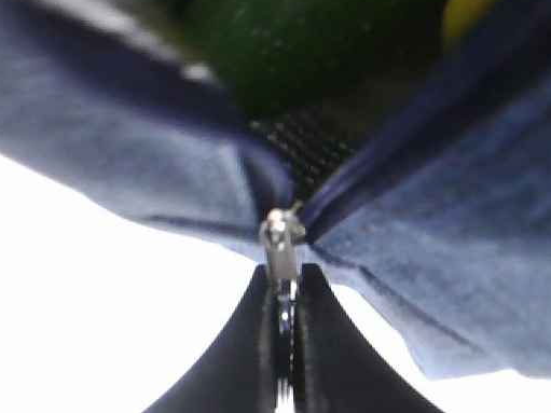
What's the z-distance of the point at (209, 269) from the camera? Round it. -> 0.22m
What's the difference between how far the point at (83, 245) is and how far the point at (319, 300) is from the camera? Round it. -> 0.14m
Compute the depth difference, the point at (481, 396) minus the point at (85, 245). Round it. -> -0.05m
